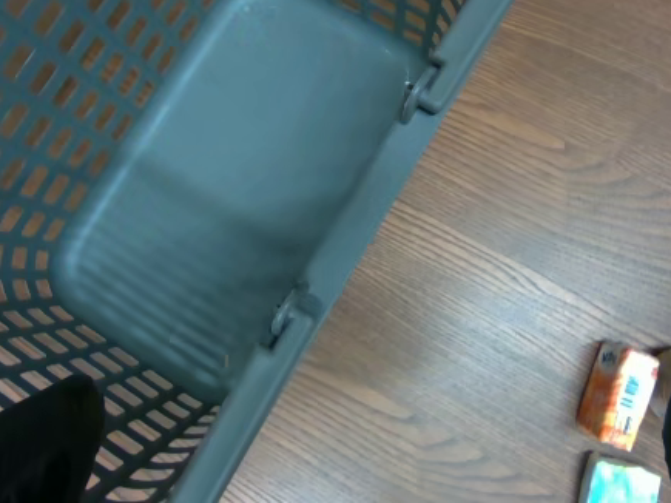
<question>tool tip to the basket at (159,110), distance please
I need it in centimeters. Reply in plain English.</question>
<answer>Something like 44.0 centimetres.</answer>
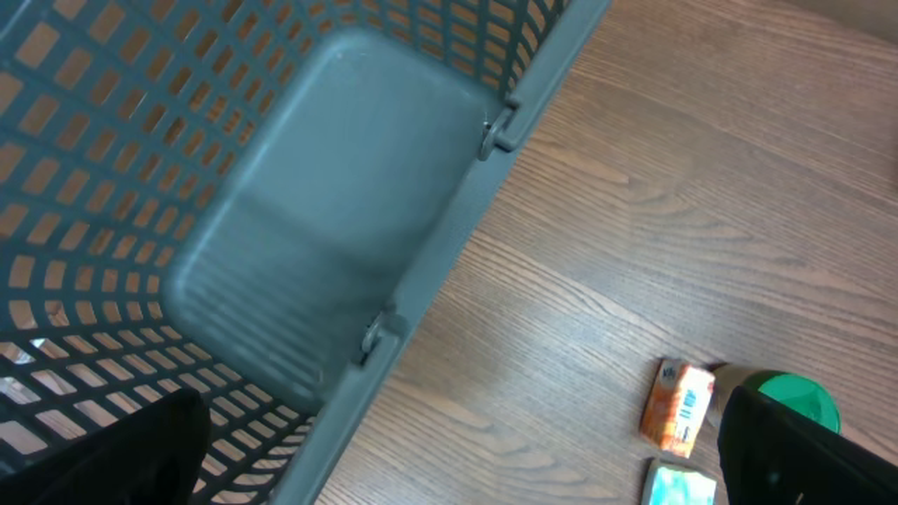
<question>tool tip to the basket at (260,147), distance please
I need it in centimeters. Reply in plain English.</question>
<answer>Something like 44.0 centimetres.</answer>
